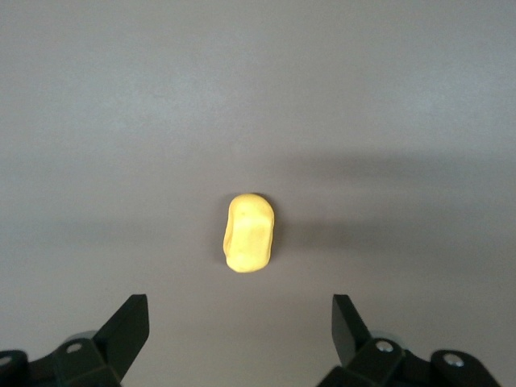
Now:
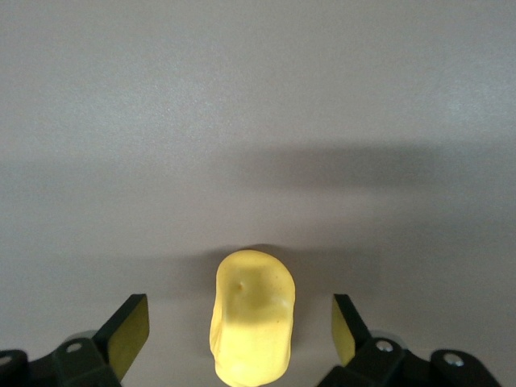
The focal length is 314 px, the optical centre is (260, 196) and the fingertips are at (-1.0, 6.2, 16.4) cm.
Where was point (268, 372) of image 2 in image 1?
[257, 260]
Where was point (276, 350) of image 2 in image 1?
[262, 246]
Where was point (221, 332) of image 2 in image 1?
[231, 238]
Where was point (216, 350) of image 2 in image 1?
[229, 250]
